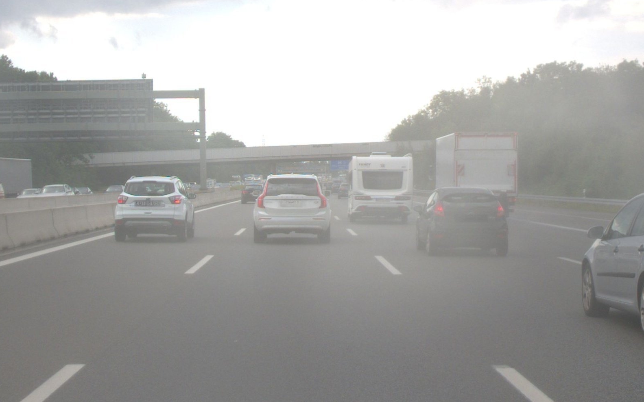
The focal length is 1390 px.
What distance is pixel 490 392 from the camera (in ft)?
33.6

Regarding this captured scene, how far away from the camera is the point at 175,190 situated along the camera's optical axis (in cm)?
3348

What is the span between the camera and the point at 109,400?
9716mm

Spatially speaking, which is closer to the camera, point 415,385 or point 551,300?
point 415,385

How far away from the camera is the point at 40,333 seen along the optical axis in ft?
46.6

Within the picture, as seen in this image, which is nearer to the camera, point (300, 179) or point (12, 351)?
point (12, 351)

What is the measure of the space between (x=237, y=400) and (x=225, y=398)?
0.26 metres

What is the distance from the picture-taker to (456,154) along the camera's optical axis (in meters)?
54.4

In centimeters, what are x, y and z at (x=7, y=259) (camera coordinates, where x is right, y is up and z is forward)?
(-602, -111, 2664)

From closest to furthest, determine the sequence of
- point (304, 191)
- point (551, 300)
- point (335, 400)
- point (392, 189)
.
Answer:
1. point (335, 400)
2. point (551, 300)
3. point (304, 191)
4. point (392, 189)

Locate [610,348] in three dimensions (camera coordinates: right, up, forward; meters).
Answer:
(2.68, -1.36, 12.98)

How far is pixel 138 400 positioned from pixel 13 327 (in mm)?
4974

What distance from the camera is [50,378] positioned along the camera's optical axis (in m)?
10.2

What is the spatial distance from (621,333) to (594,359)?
2389mm

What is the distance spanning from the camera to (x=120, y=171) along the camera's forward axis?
3359 centimetres

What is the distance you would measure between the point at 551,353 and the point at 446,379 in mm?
2125

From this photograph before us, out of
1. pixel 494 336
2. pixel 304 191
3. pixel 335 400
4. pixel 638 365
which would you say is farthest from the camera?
pixel 304 191

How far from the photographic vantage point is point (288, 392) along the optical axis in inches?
401

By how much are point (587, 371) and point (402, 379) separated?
154 cm

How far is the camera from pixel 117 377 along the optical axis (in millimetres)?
10834

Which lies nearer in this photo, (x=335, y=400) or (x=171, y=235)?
(x=335, y=400)

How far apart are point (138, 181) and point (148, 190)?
444 millimetres

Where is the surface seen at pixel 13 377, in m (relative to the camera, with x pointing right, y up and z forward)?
(-2.40, -1.36, 10.81)
